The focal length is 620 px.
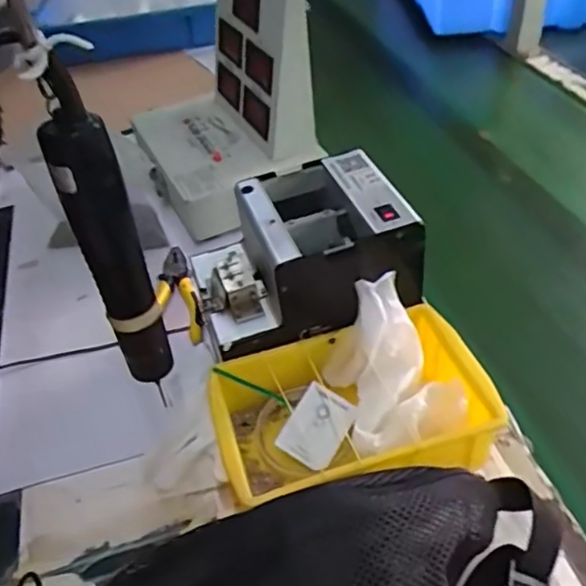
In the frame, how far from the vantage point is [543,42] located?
105.1 cm

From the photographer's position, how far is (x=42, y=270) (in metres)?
0.695

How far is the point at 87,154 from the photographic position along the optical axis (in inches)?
13.23

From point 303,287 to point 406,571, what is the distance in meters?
0.218

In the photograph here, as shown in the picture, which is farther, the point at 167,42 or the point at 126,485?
the point at 167,42

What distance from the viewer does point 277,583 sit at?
339 mm

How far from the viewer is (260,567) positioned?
341 mm

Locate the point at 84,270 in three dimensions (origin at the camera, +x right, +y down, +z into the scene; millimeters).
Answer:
(-225, -25, 668)

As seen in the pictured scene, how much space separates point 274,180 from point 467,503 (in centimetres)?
30.8

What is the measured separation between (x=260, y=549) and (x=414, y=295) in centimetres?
25.8

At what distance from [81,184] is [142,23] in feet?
2.882

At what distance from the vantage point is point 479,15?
112.4 centimetres

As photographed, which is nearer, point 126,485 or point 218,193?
point 126,485

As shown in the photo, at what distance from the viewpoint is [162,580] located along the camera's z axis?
350 millimetres

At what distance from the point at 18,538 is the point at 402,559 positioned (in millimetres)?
303

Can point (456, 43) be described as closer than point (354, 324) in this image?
No

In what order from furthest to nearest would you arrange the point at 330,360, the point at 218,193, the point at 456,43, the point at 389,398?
the point at 456,43 > the point at 218,193 > the point at 330,360 > the point at 389,398

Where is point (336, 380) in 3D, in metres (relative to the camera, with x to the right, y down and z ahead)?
(0.036, 0.072, 0.513)

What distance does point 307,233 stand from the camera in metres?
0.533

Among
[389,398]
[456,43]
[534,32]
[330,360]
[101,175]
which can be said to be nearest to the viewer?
[101,175]

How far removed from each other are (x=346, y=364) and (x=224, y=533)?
197 mm

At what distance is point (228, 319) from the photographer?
51.8cm

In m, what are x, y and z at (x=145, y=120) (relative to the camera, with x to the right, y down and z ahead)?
(-0.217, -0.253, 0.910)
